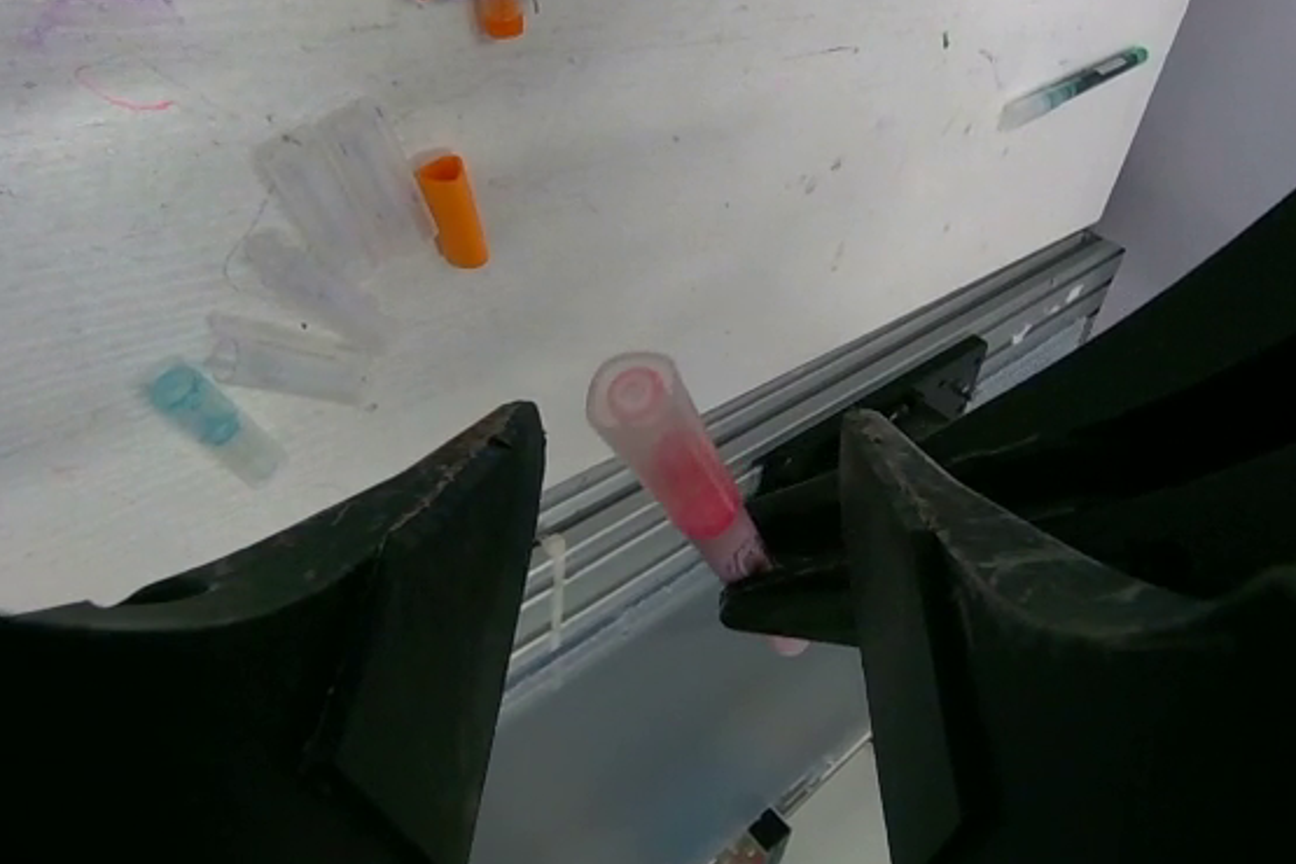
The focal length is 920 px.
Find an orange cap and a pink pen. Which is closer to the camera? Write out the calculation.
Orange cap: at (451, 208), depth ≈ 23.9 cm
Pink pen: at (673, 463), depth ≈ 13.1 cm
Compare the depths: 13.1 < 23.9
Closer: pink pen
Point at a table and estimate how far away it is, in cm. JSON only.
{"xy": [879, 36], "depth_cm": 35.1}
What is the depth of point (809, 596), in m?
0.160
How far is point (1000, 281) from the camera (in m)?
0.588
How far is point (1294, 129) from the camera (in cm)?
58.4
